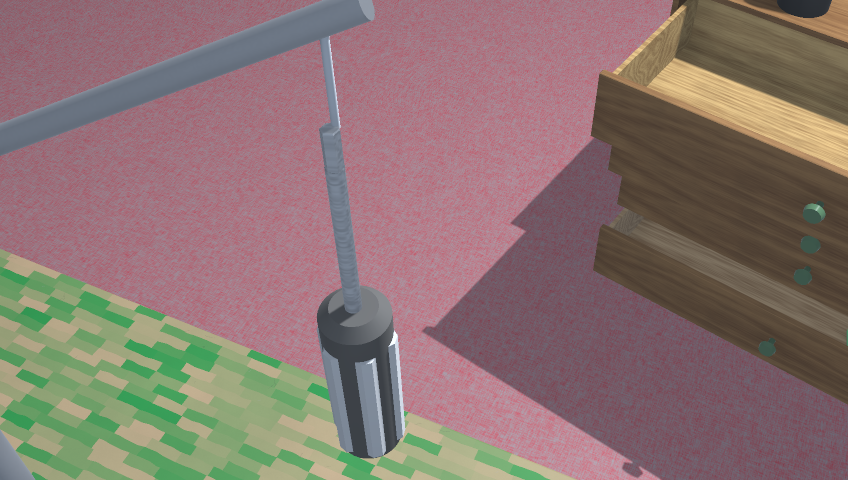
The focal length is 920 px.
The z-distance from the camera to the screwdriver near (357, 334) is 0.21m.
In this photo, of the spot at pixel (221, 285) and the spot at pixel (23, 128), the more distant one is the spot at pixel (221, 285).
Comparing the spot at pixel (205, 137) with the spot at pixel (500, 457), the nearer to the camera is the spot at pixel (500, 457).
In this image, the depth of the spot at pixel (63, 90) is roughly 2.39m.
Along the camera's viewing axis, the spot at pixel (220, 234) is 2.03m out.
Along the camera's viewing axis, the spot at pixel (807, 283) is 1.46m out.
